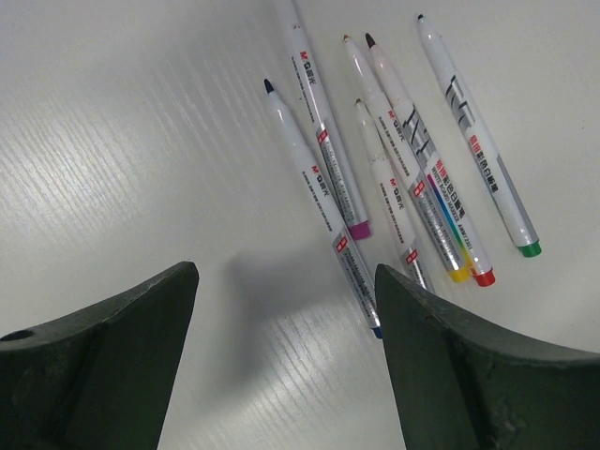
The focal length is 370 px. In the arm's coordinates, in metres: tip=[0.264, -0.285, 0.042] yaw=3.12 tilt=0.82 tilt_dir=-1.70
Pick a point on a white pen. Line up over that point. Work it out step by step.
White pen: at (502, 191)
Going straight down, the gripper lands at: (295, 262)
Offset right in the picture ~ 0.101 m
Offset up in the picture ~ 0.033 m
Picture right, in the arm's axes = (cos(yaw), sin(yaw)) = (cos(3.12), sin(3.12)) = (-1.000, 0.022)
Picture up, in the arm's axes = (-sin(yaw), cos(yaw)) = (-0.022, -1.000)
Move = offset right * picture right + offset up * picture up = 0.101 * (-1.000, 0.022) + 0.033 * (-0.022, -1.000) = (-0.102, -0.031) m
Goal = tip + move = (0.264, -0.285) + (-0.102, -0.031) = (0.162, -0.316) m
Length of the move = sqrt((-0.102)**2 + (-0.031)**2) = 0.107 m
Lined up already (within 0.02 m)? 0.107 >= 0.02, so no
